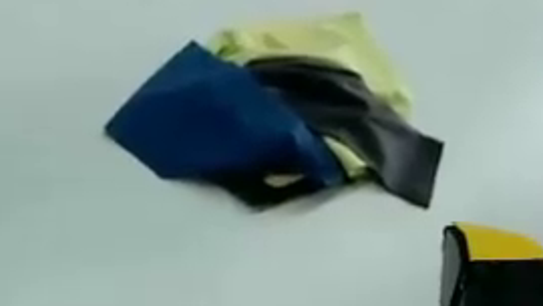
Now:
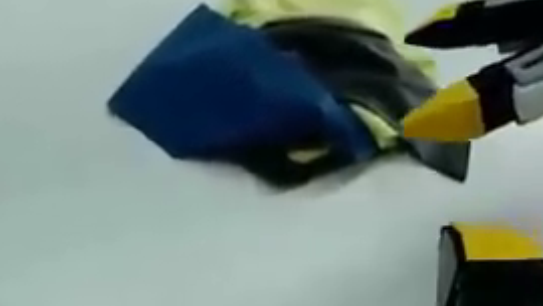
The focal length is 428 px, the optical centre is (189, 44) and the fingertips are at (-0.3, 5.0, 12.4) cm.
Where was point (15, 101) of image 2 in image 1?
[16, 120]
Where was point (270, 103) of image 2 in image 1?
[250, 133]
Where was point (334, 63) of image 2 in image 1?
[311, 99]
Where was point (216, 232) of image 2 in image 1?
[197, 245]
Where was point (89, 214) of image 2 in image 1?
[83, 224]
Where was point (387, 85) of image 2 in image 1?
[358, 120]
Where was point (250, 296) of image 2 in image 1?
[227, 303]
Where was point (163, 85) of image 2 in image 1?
[155, 113]
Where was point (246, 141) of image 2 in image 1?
[227, 167]
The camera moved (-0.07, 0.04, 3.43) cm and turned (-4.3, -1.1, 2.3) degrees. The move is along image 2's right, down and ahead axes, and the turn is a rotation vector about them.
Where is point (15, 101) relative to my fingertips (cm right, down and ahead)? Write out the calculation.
Same point in image 1: (16, 120)
Lens distortion: significant, but it mostly cancels in the depth
Corrected for the turn = (16, 120) rotated by (4.3, 1.1, -2.3) degrees = (30, 93)
Parallax in x = 30 - 15 = 15 px
Pixels from centre = 30 - 189 = -159 px
Depth = (focal length * move right - pixels from centre * move ahead) / parallax = (428 * (-0.07) - (-159) * 3.43) / 15 = (-29.96 - (-545.37)) / 15 = 515.41 / 15 = 34.4 cm
Right of the camera ~ -14.9 cm
Down from the camera ~ 4.9 cm
Offset = (right, down, depth) - fingertips = (-14.9, 4.9, 34.4) - (-0.3, 5.0, 12.4) = (-14.6, -0.1, 22.0) cm
Would the fingertips close on that exact spot? no
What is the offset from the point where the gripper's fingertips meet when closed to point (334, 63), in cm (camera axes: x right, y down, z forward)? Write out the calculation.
Same point in image 1: (311, 99)
Lens distortion: too large to triangulate
Depth by eye ~ 32.5 cm
Right of the camera ~ 11.5 cm
Down from the camera ~ 1.5 cm
Offset = (right, down, depth) - fingertips = (11.5, 1.5, 32.5) - (-0.3, 5.0, 12.4) = (11.8, -3.5, 20.1) cm
Would the fingertips close on that exact spot? no
